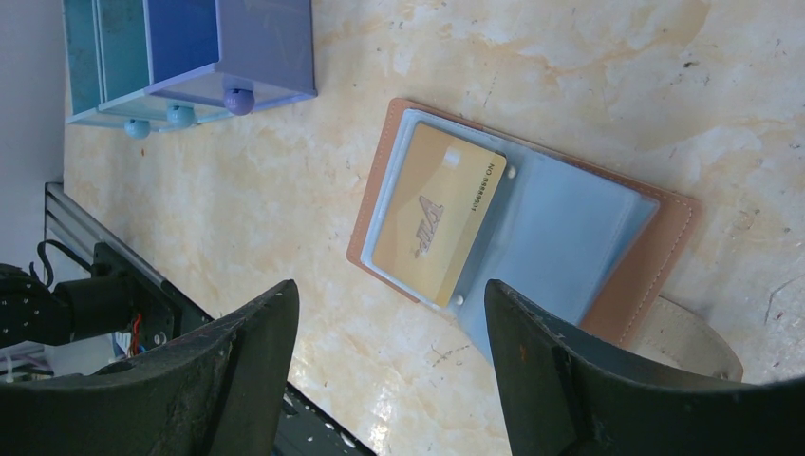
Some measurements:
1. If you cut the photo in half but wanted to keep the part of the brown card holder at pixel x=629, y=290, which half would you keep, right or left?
right
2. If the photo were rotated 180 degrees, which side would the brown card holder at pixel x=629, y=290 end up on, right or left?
left
